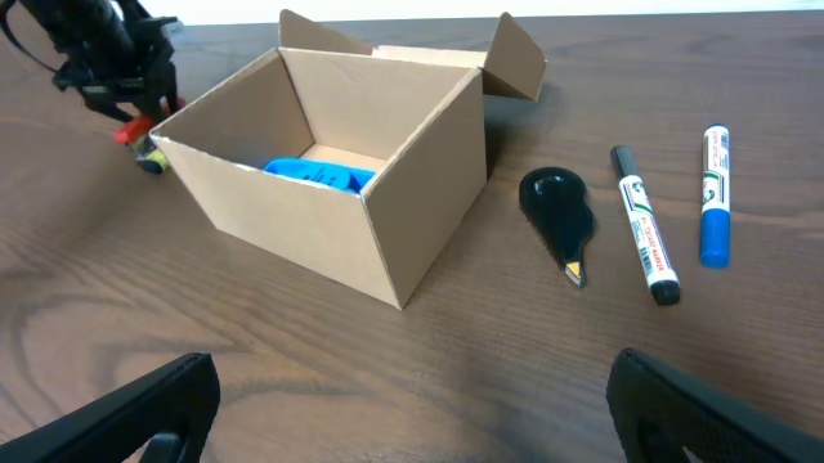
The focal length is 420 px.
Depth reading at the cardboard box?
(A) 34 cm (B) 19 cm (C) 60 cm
A
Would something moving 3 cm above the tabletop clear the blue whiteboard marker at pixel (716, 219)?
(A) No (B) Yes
B
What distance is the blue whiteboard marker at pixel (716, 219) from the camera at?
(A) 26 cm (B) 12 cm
A
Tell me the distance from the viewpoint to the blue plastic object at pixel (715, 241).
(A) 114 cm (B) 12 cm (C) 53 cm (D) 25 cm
D
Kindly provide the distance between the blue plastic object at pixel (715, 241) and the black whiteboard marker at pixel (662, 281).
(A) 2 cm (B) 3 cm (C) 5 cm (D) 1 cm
C
